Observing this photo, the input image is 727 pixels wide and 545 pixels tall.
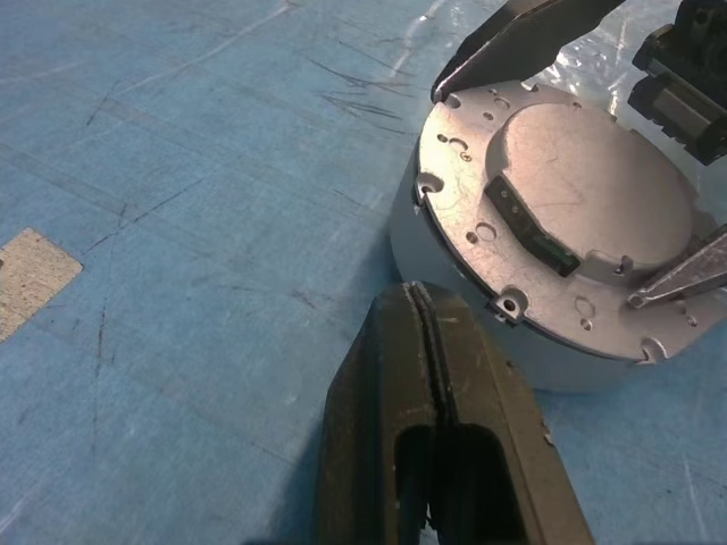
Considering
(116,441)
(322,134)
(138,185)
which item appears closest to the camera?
(116,441)

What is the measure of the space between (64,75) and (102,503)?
6.51 inches

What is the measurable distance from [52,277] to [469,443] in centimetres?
12.3

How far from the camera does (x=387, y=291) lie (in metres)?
0.10

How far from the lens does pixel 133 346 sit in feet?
0.38

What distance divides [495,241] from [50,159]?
0.15 meters

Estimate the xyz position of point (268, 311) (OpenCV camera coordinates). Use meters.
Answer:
(-0.026, 0.010, 0.128)

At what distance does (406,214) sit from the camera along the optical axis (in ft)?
0.40

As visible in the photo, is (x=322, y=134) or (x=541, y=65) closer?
(x=541, y=65)

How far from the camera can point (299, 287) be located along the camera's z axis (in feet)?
0.44

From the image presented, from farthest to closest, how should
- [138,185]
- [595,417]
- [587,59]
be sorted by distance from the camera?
[587,59], [138,185], [595,417]

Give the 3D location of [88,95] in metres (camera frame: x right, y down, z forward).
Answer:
(-0.106, -0.070, 0.171)

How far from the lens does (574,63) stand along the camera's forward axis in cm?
24.4

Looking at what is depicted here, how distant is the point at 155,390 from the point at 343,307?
0.179 ft

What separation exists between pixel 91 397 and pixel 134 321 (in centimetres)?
2.2

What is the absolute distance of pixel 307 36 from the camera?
0.22 metres

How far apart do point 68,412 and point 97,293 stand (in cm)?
3.4

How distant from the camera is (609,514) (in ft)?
0.36

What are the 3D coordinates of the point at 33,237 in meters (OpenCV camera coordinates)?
(-0.098, -0.011, 0.131)

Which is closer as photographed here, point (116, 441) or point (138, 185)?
point (116, 441)

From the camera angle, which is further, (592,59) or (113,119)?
(592,59)

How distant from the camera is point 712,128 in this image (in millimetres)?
134

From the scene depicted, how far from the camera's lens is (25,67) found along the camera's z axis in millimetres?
176
